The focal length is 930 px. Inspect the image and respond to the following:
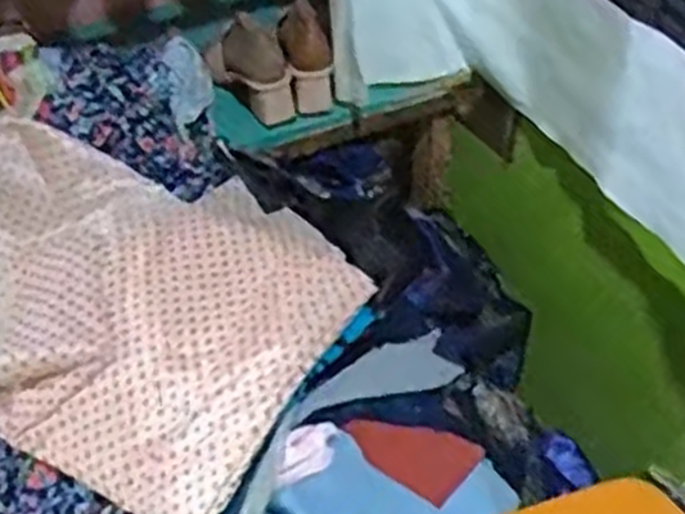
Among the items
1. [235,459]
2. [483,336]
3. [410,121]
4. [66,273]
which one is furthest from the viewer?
[410,121]

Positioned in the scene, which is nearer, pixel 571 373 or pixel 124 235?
pixel 124 235

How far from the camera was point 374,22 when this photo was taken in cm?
116.1

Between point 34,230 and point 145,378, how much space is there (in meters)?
0.234

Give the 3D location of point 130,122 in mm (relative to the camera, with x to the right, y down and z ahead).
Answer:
(-235, -149, 1017)

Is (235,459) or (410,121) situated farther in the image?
(410,121)

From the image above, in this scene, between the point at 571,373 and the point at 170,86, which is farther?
the point at 571,373

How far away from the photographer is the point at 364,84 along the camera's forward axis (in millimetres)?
1176

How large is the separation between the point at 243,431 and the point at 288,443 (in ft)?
0.138

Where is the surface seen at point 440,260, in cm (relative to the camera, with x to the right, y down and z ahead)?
(11.0, 0.3, 106.8)

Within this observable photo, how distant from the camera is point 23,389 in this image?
0.918 m

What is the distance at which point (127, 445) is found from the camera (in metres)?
0.865

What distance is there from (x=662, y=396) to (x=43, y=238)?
0.798 m

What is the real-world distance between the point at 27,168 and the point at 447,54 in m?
0.557

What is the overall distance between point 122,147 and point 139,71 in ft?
0.294

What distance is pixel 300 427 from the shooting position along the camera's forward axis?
2.734ft

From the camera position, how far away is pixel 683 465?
123.3 centimetres

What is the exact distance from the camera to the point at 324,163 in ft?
4.060

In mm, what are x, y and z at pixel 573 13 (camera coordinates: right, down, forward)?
(252, -266, 1021)

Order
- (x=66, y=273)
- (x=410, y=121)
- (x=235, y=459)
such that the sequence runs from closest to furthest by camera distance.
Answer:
(x=235, y=459) → (x=66, y=273) → (x=410, y=121)

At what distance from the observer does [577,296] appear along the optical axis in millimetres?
1258

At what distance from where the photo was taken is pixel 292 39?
115.1 cm

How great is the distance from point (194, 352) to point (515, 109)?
0.563m
